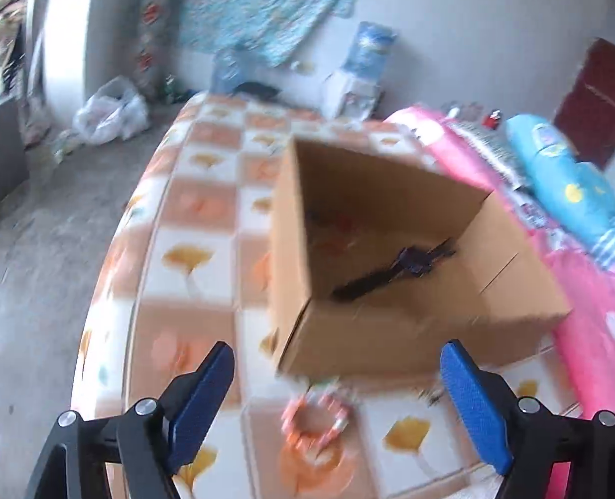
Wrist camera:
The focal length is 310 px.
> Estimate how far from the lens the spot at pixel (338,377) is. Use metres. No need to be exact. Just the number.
0.26
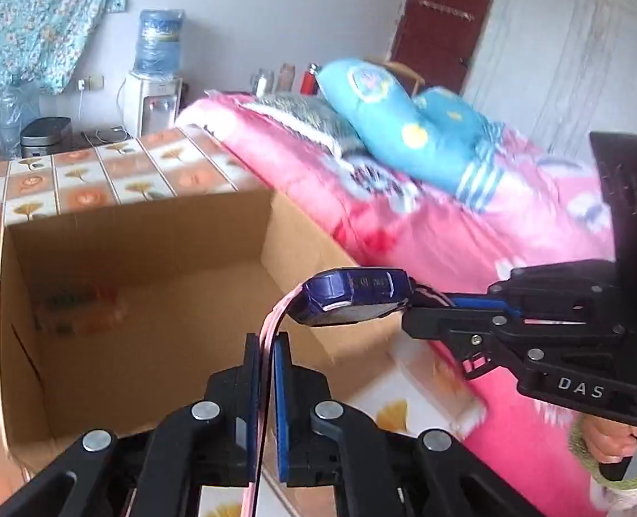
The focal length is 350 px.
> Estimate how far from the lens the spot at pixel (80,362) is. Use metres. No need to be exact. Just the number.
0.26
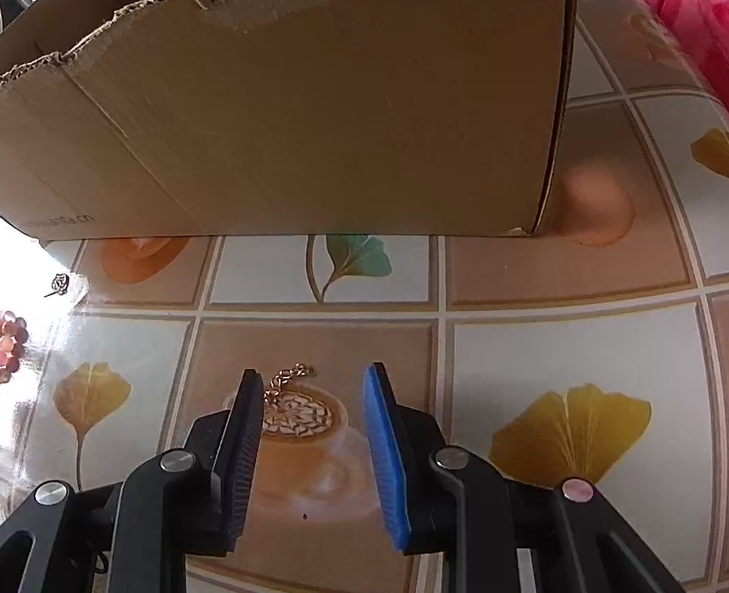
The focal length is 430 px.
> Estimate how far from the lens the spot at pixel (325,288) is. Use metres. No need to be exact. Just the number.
0.16
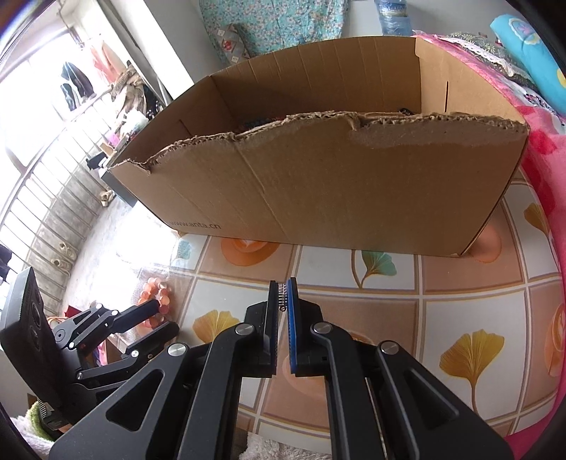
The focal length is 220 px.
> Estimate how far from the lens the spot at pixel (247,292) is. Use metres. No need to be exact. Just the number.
0.17
